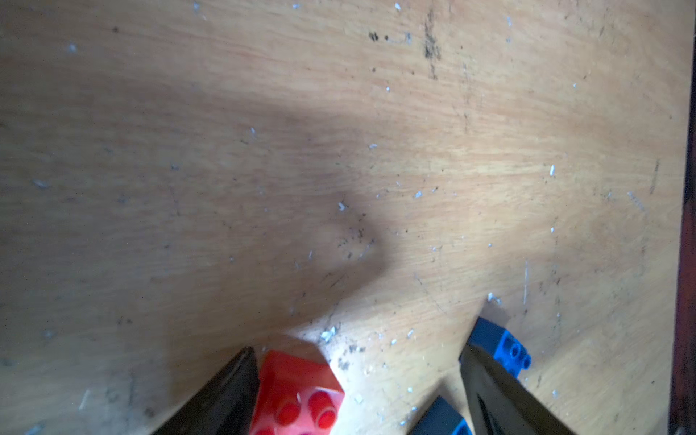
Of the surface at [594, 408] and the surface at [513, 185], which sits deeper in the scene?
The surface at [594, 408].
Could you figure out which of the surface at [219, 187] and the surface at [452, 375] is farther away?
The surface at [452, 375].
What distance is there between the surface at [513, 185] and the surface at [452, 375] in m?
Approximately 0.126 m.
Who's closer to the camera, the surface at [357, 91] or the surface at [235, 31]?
The surface at [235, 31].
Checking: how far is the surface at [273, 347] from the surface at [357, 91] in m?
Approximately 0.113 m.
